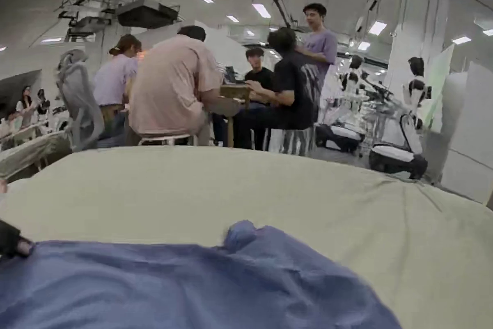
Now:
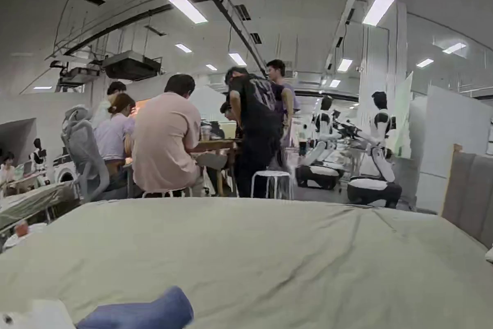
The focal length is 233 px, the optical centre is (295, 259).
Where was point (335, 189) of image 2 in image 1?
[355, 153]
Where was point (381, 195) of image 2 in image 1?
[405, 167]
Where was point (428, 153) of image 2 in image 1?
[461, 131]
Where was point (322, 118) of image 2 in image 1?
[350, 77]
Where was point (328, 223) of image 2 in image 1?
[367, 196]
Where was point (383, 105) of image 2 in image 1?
[419, 72]
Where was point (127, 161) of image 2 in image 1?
[126, 105]
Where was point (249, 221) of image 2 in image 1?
[259, 180]
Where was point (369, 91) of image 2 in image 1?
[404, 57]
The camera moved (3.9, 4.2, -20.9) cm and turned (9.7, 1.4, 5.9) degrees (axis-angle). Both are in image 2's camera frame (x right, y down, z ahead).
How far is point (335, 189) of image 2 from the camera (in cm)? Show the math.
Same point in image 1: (355, 153)
Lens distortion: too large to triangulate
Estimated depth ~ 374.4 cm
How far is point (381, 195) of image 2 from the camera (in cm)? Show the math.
Same point in image 1: (405, 167)
Lens distortion: too large to triangulate
Estimated depth ~ 275.3 cm
